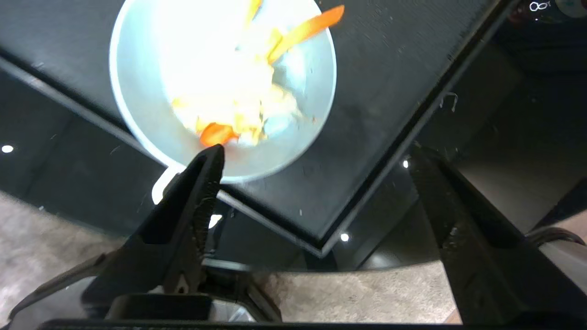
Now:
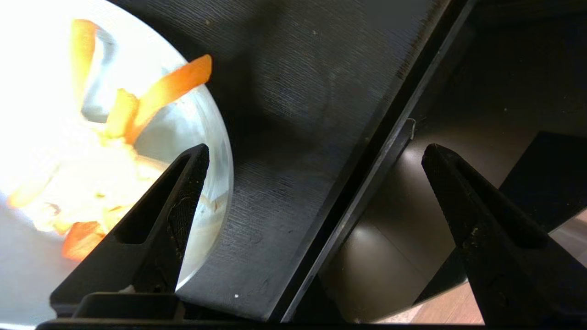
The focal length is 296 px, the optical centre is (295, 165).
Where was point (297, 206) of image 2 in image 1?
[359, 146]
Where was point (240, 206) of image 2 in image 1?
[318, 138]
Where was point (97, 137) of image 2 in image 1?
[247, 61]
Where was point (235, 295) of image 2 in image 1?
[300, 211]
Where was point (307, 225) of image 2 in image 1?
[364, 163]
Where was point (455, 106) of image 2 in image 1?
[490, 88]
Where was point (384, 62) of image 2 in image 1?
[438, 45]
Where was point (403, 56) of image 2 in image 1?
[454, 43]
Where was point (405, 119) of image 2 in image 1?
[450, 91]
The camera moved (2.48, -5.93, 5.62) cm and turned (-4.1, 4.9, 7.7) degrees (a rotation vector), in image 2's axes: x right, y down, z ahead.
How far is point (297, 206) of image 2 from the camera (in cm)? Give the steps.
In image 1: (359, 146)
Lens distortion: small
Without the rotation = (359, 146) rotated by (4.1, -4.9, -7.7) degrees = (329, 118)
Disparity in y = 118 - 206 = -88 px
Pixels from centre = 118 - 165 = -47 px
Depth = (focal length * move down - pixels from centre * move ahead) / disparity = (296 * (-5.93) - (-47) * 5.62) / (-88) = (-1755.28 - (-264.14)) / (-88) = -1491.14 / (-88) = 16.9 cm
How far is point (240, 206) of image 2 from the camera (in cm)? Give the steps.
In image 1: (318, 138)
Lens distortion: small
Without the rotation = (318, 138) rotated by (4.1, -4.9, -7.7) degrees = (288, 115)
Disparity in y = 115 - 206 = -91 px
Pixels from centre = 115 - 165 = -50 px
Depth = (focal length * move down - pixels from centre * move ahead) / disparity = (296 * (-5.93) - (-50) * 5.62) / (-91) = (-1755.28 - (-281)) / (-91) = -1474.28 / (-91) = 16.2 cm
